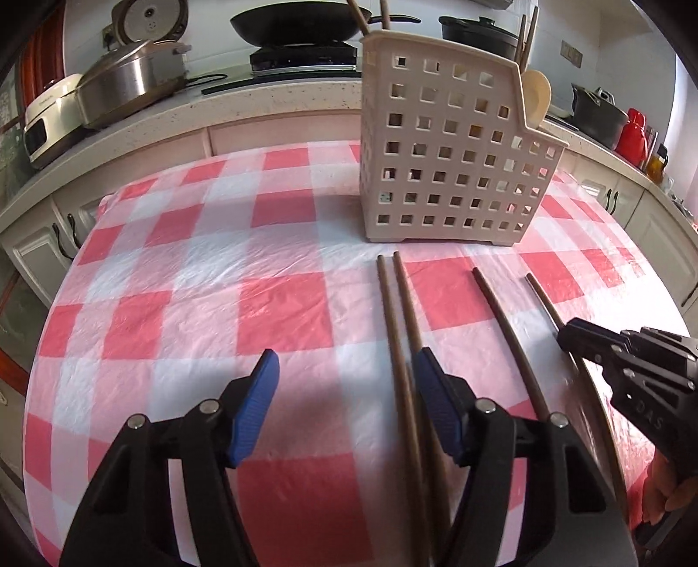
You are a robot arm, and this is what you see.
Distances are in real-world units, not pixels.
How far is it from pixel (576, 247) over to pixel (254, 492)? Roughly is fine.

about 14in

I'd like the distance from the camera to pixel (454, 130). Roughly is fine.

about 5in

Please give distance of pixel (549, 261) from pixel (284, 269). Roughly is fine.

about 9in

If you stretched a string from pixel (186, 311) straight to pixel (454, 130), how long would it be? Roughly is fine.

about 8in

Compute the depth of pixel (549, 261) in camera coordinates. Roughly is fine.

about 8in

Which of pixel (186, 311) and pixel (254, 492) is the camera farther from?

pixel (186, 311)

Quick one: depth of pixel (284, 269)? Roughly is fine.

about 7in

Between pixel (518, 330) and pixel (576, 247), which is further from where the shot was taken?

pixel (576, 247)

